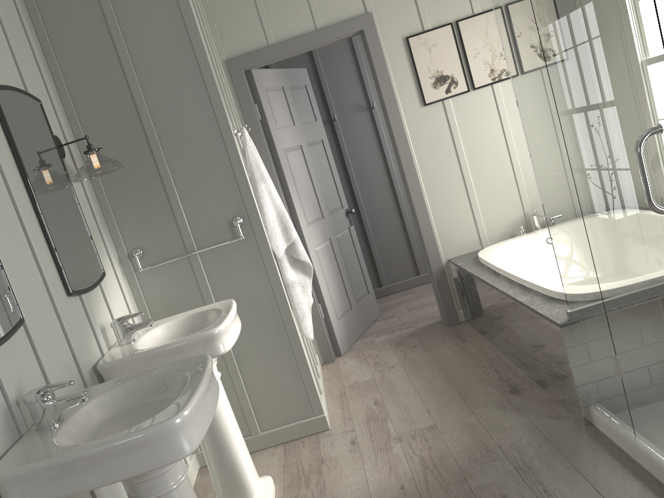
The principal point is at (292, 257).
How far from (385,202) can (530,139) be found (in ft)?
10.0

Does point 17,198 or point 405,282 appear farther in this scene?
point 405,282

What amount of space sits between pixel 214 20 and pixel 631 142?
9.52 feet

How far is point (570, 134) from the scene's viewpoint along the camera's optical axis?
1.88 metres

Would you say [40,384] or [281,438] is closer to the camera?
[40,384]

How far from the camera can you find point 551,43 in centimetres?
182

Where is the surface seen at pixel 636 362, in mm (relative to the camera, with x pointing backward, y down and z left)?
(-1919, 351, -1153)

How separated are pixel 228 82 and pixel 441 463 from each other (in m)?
2.67

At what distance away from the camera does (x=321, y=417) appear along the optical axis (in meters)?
3.09

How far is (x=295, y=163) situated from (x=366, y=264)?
159 centimetres

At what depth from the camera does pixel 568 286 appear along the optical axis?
2272mm

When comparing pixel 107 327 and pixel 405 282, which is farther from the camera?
pixel 405 282

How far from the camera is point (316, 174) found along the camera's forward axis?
4352 mm

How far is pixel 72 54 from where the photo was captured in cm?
281

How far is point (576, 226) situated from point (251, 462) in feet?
5.48

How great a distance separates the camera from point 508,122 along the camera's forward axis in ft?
12.6

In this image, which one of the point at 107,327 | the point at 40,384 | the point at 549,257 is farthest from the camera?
the point at 549,257

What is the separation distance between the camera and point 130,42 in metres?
2.80

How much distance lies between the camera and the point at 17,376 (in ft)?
5.72

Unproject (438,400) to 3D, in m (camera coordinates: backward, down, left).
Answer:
(-3.04, 0.75, -0.78)

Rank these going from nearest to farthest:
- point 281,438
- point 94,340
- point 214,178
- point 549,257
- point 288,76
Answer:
1. point 94,340
2. point 214,178
3. point 281,438
4. point 549,257
5. point 288,76

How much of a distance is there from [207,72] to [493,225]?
2.25 meters

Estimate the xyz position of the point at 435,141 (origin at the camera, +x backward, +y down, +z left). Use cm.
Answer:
(-388, -79, -97)
